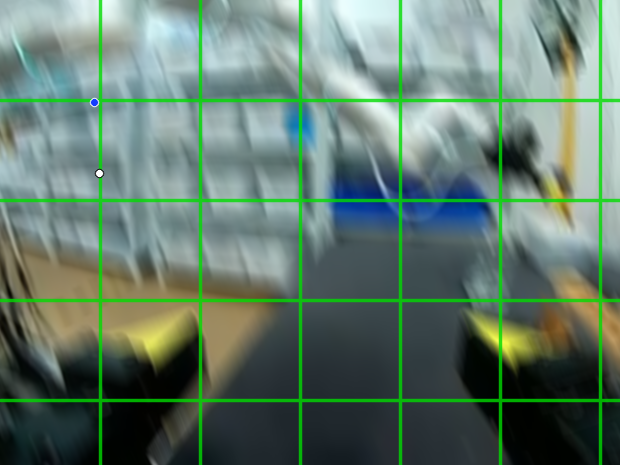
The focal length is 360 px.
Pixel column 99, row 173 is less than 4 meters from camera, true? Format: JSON {"answer": true}
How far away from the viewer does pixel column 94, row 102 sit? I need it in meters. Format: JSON {"answer_m": 2.69}
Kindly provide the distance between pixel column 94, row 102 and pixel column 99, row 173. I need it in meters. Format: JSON {"answer_m": 0.71}
